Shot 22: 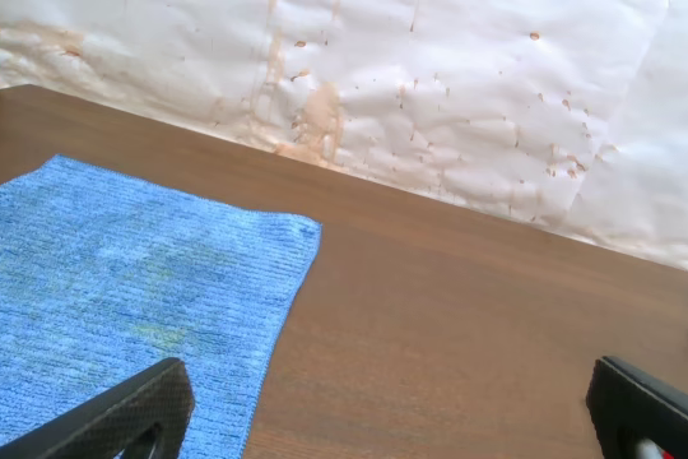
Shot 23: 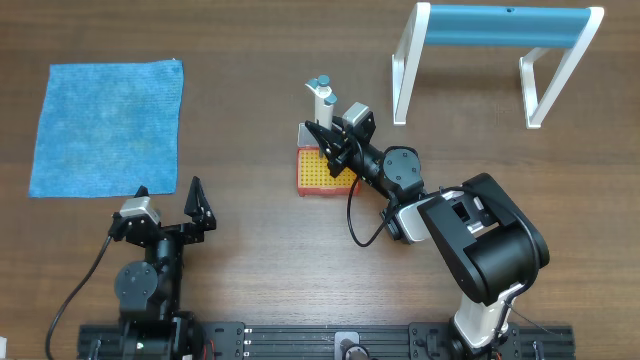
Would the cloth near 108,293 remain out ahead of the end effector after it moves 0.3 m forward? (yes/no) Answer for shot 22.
No
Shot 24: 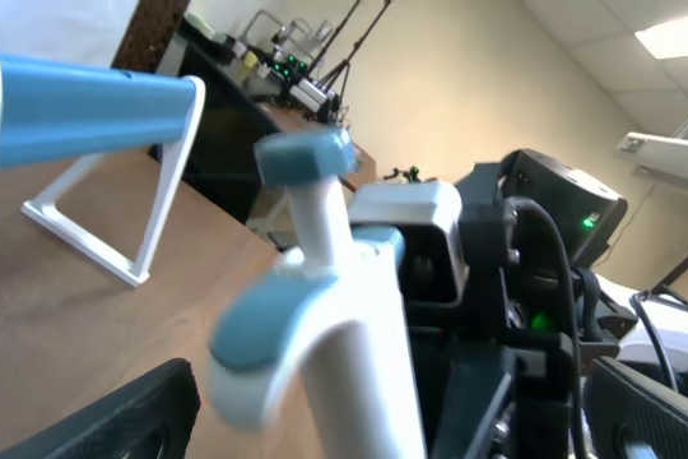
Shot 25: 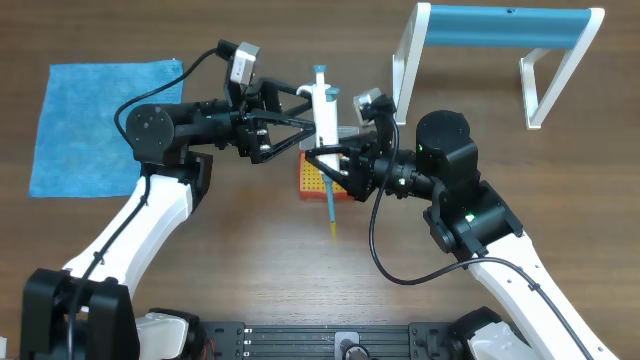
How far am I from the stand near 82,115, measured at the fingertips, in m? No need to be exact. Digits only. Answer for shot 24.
0.33
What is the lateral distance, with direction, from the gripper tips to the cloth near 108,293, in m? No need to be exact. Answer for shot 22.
left: 0.21
